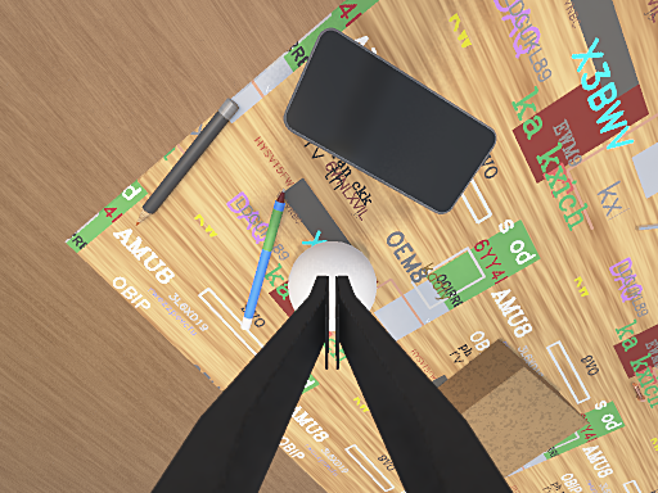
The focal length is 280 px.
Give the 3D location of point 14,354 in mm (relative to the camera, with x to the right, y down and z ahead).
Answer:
(-1369, 473, 1200)

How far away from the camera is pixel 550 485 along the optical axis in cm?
32.6

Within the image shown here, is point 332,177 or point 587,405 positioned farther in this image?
point 587,405

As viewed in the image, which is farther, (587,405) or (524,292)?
(587,405)

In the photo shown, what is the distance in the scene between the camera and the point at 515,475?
320 mm

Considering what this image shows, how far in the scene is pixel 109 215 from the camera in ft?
0.745

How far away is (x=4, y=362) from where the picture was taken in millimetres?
1213

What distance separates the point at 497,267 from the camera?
0.241 metres

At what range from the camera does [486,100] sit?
7.90 inches

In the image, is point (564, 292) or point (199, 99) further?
point (199, 99)

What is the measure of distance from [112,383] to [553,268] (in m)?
1.659

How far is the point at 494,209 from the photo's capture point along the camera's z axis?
0.225 m

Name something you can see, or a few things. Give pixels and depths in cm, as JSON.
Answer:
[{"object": "box", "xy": [510, 407], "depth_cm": 24.0}, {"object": "pen", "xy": [264, 259], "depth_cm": 23.0}, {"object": "ball", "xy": [332, 266], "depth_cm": 18.0}, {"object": "phone", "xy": [387, 123], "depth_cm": 19.8}, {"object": "bolt", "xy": [639, 393], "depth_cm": 27.7}]

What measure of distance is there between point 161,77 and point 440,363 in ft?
3.591

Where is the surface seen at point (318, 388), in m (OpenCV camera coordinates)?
(-0.011, 0.145, 0.282)

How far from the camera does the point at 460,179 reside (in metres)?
0.210

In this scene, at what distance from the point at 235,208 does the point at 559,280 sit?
0.288m

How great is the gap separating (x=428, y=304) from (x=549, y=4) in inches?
9.13
